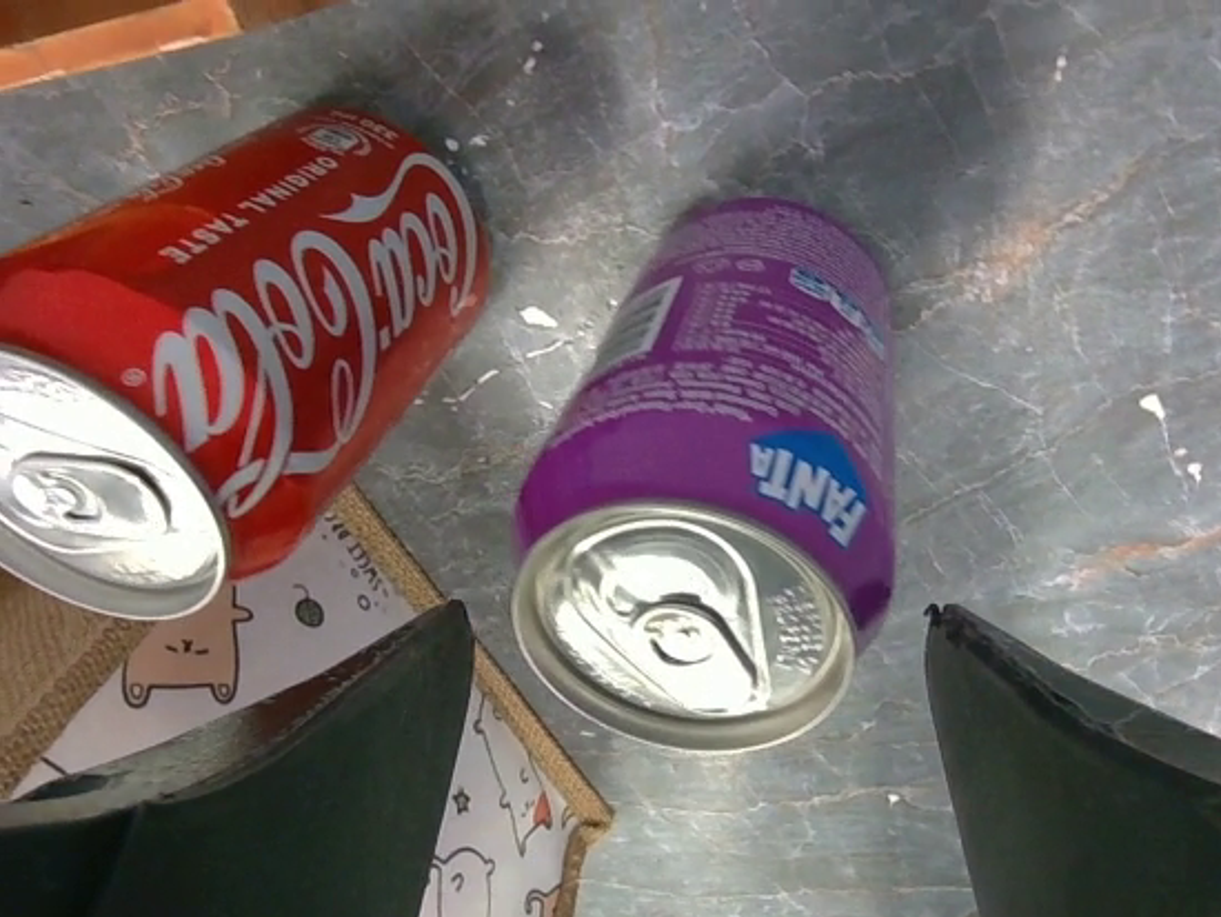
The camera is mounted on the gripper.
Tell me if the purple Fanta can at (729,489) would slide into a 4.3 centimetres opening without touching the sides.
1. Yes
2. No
2
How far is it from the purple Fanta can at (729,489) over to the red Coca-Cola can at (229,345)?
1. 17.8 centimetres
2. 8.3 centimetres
2
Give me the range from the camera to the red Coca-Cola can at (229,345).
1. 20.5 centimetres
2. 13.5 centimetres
2
